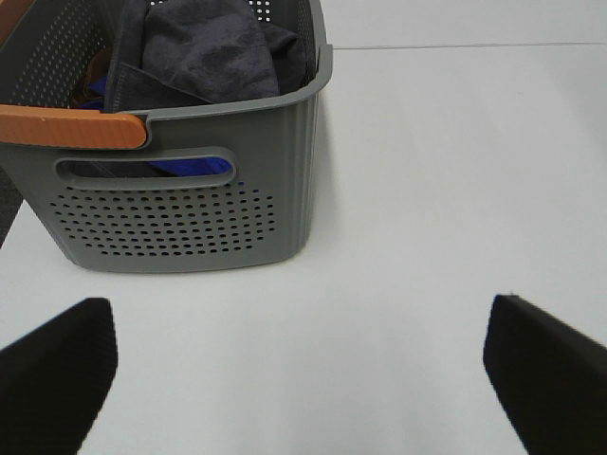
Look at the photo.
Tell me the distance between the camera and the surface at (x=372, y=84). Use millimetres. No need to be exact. 648 mm.
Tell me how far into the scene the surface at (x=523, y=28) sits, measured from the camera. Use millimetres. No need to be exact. 760 mm.
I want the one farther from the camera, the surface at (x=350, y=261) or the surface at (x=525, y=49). The surface at (x=525, y=49).
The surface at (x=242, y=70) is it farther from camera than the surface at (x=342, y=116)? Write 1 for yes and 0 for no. 0
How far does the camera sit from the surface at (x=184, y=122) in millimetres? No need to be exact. 293 mm.
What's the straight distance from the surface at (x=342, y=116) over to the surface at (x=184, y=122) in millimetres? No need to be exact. 336 mm.
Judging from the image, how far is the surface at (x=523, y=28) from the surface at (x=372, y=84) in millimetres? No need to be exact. 306 mm.
